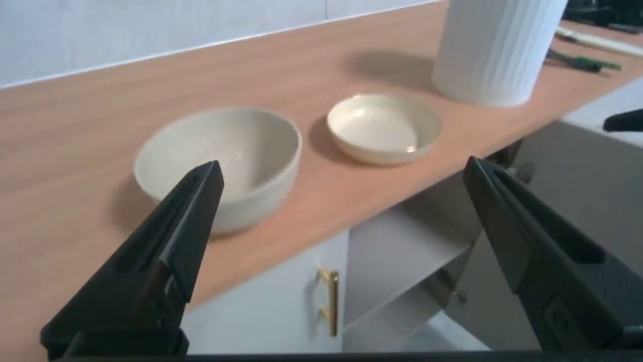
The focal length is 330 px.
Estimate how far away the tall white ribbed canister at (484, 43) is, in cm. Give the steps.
Physical size ≈ 14.6 cm
Opposite edges: (442, 34), (544, 58)
Size in pixels = sqrt((544 - 442)^2 + (58 - 34)^2) = 105 px
Depth = focal length * physical size / size in pixels = 330 * 14.6 / 105 = 45.9 cm
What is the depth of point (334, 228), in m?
0.34
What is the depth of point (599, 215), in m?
0.56
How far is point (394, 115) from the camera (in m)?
0.47
